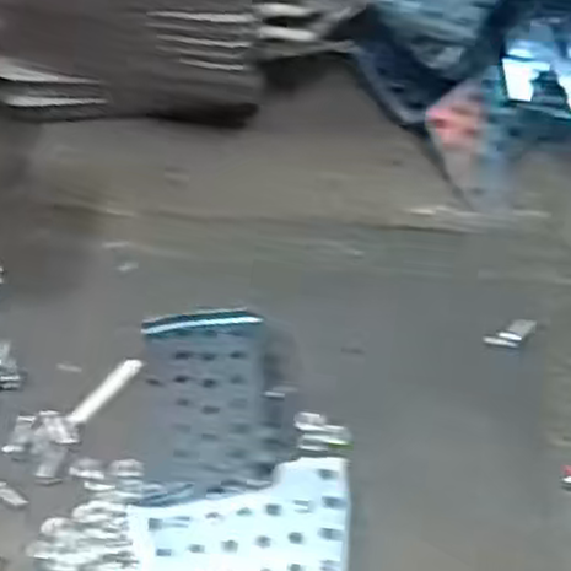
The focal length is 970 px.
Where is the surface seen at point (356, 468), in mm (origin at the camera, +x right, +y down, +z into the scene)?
(25, 64, 336)

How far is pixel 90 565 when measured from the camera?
0.320 meters

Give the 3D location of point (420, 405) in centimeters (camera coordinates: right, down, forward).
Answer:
(4.9, 4.4, 34.9)

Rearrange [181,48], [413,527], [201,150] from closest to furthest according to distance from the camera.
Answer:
1. [413,527]
2. [181,48]
3. [201,150]

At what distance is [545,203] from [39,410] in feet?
0.701

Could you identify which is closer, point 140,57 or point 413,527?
point 413,527

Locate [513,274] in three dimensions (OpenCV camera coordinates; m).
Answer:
(0.089, -0.004, 0.373)

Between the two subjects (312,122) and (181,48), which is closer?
(181,48)

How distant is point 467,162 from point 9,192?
18.5 centimetres

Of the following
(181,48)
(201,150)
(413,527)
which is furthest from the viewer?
(201,150)

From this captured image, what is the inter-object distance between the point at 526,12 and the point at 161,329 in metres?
0.195

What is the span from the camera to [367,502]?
12.99 inches

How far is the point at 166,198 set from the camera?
0.397 m

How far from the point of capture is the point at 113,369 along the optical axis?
35.6 centimetres

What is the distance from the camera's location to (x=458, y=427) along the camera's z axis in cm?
34.5

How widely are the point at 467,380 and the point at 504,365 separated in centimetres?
1.5

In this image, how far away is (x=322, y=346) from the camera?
361 mm

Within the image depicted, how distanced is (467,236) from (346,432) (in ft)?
0.314

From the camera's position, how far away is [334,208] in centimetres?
39.7

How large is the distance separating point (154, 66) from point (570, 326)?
18.7cm

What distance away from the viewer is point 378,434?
344mm

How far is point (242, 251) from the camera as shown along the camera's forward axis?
1.264 ft
